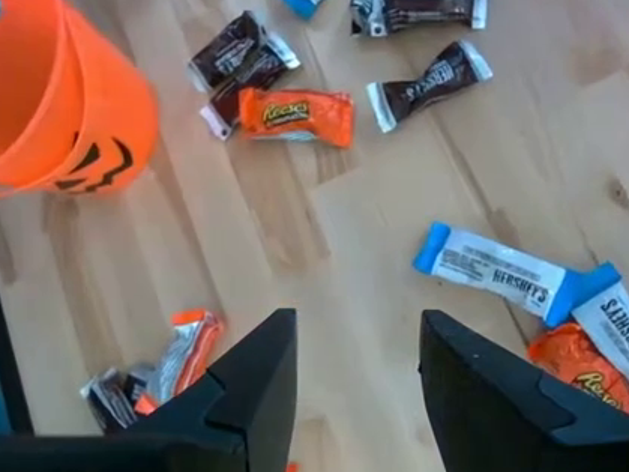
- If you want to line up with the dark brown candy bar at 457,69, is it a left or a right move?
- Right
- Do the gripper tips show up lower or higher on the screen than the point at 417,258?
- Lower
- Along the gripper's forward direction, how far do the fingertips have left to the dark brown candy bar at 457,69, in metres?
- Around 0.225 m
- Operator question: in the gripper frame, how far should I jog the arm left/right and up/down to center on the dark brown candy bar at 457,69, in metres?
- Right: 0.072 m / up: 0.056 m
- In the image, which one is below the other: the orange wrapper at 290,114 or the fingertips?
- The fingertips
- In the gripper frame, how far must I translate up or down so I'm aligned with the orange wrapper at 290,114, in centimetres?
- Up: 2.8 cm
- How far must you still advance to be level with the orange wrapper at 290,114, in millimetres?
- Around 237 mm
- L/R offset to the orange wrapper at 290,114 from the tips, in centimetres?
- Left: 3.2 cm
